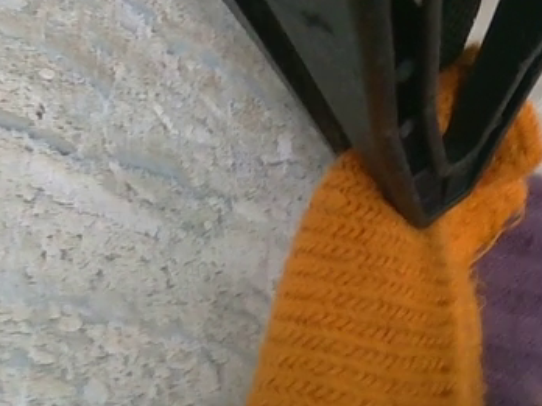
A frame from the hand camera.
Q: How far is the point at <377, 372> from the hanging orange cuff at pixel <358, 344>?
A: roughly 0.5 centimeters
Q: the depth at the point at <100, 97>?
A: 12.2 centimeters.
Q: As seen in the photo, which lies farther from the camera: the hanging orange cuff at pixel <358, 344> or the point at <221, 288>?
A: The point at <221, 288>.
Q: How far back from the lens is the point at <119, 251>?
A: Somewhere near 11.1 centimeters.
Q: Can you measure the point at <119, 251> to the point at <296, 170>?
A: roughly 3.8 centimeters
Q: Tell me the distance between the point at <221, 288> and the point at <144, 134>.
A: It's about 3.3 centimeters.
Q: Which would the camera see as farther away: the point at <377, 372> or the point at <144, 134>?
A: Farther: the point at <144, 134>
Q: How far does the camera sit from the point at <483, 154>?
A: It's 9.6 centimeters away.
